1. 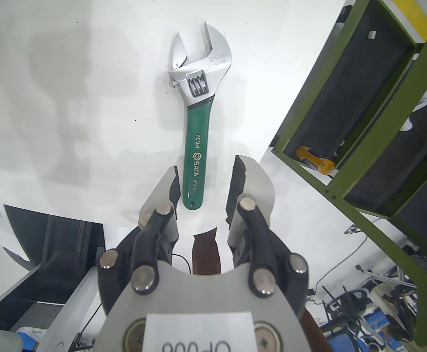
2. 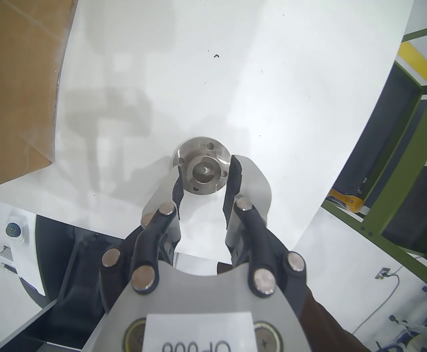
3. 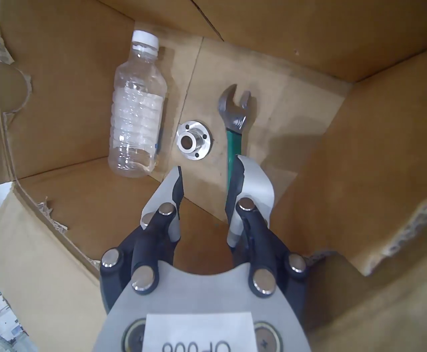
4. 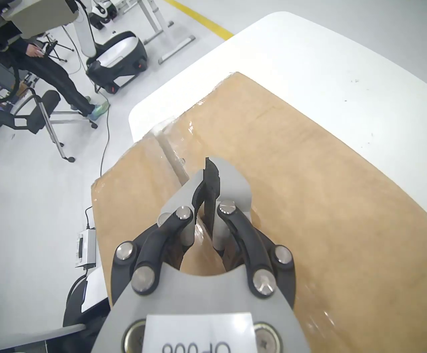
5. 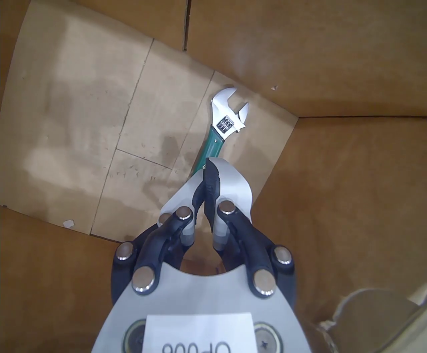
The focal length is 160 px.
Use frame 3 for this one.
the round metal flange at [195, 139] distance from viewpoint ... 21.0cm
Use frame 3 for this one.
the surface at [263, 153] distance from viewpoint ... 19.5cm
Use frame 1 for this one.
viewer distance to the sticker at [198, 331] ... 4.9cm
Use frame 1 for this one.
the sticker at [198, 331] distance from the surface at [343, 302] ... 332.0cm
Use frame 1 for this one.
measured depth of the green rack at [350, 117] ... 68.6cm
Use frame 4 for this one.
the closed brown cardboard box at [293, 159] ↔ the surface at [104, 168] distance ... 161.8cm
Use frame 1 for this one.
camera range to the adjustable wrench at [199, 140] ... 13.6cm
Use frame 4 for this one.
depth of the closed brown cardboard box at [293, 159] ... 12.3cm
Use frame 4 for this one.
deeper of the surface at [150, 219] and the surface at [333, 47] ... The surface at [333, 47]
